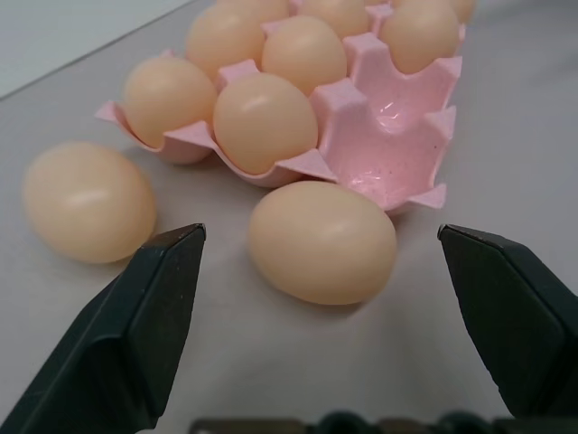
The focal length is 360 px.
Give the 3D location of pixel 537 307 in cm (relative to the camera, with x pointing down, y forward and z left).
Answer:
(1.6, 6.3, -4.5)

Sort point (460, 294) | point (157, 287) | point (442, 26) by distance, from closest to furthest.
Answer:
point (157, 287) → point (460, 294) → point (442, 26)

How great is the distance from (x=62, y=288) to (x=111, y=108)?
70 millimetres

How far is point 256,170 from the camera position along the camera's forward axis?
125mm

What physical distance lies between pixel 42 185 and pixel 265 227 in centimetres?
7.0

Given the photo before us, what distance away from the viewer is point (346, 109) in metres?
0.139

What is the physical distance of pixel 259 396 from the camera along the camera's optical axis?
0.097m

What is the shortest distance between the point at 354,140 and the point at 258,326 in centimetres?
8.1

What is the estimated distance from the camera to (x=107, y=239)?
110 mm

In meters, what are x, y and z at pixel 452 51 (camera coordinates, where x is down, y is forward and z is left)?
(-0.080, 0.167, -0.077)

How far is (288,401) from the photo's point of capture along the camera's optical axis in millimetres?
96

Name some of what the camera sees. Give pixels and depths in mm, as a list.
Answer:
- end cup [390, 145]: 145 mm

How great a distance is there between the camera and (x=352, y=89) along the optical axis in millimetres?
143

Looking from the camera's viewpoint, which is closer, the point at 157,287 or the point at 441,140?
the point at 157,287

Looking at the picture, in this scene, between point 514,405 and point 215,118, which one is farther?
point 215,118

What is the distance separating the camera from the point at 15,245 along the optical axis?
127 mm

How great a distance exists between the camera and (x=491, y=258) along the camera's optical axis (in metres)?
0.077

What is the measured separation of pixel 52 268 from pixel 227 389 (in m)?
0.075
